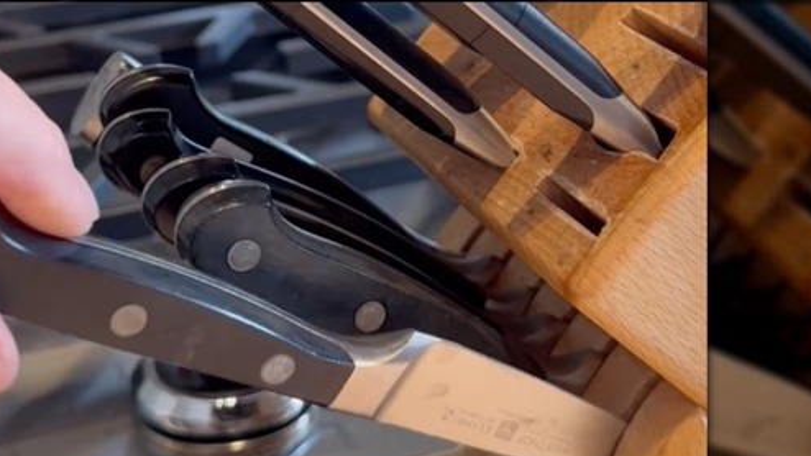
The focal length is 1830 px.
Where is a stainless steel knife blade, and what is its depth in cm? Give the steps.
Position in the image: (478, 404)
Edge pixels: (353, 371), (616, 443)
Size in pixels = √((616 - 353)² + (443 - 371)²) = 273 px
True size ≈ 4.8 cm
Distance from the camera = focal length × true size / size in pixels = 1830 × 4.8 / 273 = 32.2 cm
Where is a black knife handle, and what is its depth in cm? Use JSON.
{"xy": [125, 299], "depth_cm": 29.7}
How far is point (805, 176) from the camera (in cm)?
28.4
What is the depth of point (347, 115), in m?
0.372
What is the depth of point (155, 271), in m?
0.299
